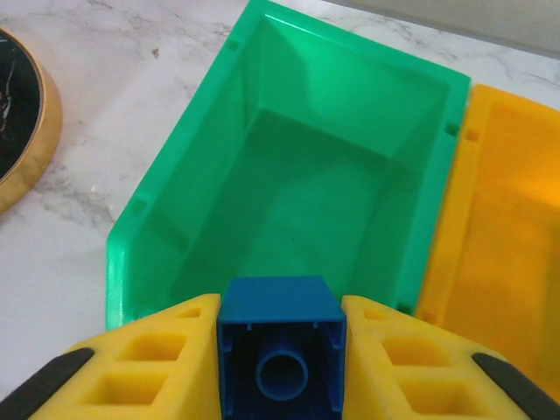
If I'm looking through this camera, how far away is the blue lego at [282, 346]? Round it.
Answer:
0.09m
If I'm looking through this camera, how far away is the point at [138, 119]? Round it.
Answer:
0.24m
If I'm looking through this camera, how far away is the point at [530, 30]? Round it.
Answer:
0.29m
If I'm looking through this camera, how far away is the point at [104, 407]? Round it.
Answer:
0.05m
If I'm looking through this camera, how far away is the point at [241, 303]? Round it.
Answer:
0.09m
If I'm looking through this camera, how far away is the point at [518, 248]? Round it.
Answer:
0.22m
